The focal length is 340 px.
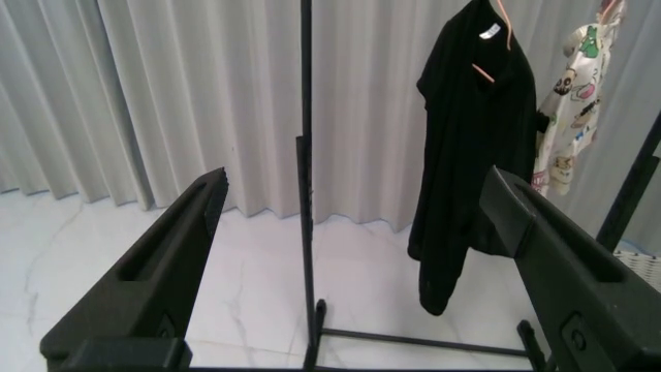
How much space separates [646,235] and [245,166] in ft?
6.25

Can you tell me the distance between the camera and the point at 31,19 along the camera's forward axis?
142.4 centimetres

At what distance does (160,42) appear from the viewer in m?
1.39

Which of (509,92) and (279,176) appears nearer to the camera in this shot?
(509,92)

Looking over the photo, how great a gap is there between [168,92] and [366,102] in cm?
87.5

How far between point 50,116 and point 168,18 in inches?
31.97

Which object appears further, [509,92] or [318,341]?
[318,341]

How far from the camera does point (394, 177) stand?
1.57m

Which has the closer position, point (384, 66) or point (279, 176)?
point (384, 66)

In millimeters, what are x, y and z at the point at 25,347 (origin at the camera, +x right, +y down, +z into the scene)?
(-1013, 533, 1113)

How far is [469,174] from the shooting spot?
0.68 metres

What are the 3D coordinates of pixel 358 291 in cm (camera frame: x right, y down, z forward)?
(11.8, 41.2, 133.0)

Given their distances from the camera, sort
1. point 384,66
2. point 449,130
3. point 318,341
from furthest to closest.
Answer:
point 384,66
point 318,341
point 449,130

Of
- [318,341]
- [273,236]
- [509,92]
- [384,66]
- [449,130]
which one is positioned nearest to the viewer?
[509,92]

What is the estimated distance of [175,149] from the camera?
1616 millimetres

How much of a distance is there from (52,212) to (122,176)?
0.43 m

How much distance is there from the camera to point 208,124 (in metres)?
1.55

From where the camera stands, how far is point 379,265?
4.788 feet

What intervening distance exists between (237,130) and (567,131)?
127.9 cm

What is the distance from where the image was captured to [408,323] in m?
1.20

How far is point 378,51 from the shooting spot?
4.260ft

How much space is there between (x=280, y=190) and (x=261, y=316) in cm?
63.9

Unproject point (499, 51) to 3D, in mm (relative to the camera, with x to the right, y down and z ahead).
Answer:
(296, -238, 581)
